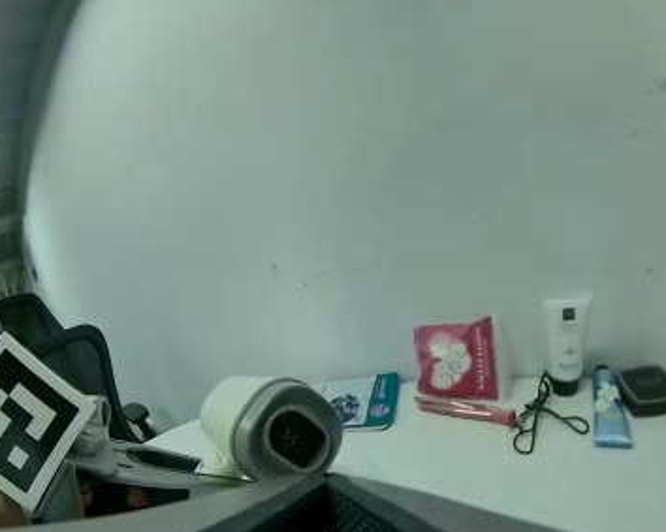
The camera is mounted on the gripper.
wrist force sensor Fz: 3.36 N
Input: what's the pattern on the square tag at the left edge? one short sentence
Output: It has a black and white blocky fiducial-marker pattern.
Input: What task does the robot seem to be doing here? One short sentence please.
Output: It seems to be reaching for or handling the hair dryer on the white table.
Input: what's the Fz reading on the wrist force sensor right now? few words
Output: 3.36 N
Input: Where along the depth axis is the dryer at [269, 425], counting from the camera in inches? Reply in plain English.
Output: 4.9 in.
Input: Range to point [322, 187] in inches? Reply in plain English.
Output: 15.8 in.
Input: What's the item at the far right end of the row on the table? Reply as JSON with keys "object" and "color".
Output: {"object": "small case or box", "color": "black"}
